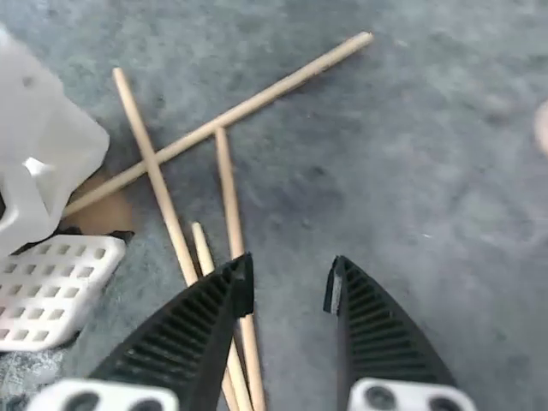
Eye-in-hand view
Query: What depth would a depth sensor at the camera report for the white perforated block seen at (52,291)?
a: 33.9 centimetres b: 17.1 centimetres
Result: b
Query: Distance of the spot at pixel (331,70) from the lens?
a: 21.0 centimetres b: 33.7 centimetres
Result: a
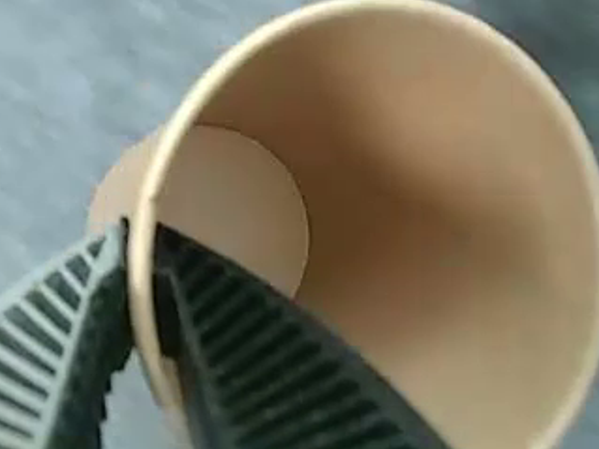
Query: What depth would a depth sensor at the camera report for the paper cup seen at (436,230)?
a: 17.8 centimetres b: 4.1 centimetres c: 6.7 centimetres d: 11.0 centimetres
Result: a
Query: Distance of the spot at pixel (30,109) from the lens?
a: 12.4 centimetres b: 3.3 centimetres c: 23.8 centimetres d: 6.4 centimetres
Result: c
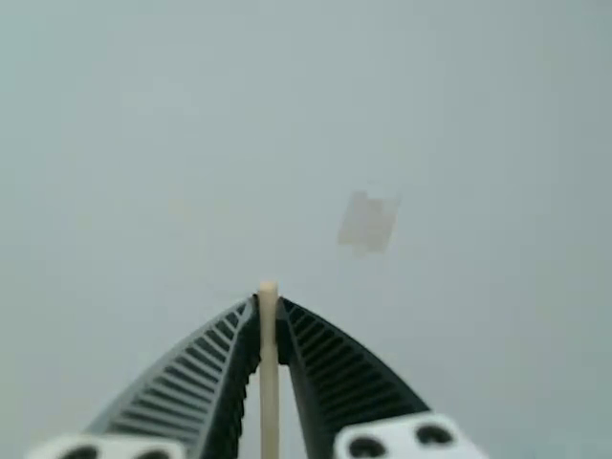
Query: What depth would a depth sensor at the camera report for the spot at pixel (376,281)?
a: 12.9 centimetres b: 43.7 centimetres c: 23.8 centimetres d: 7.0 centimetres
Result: b
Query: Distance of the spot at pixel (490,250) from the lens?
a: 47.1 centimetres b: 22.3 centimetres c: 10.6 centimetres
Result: a
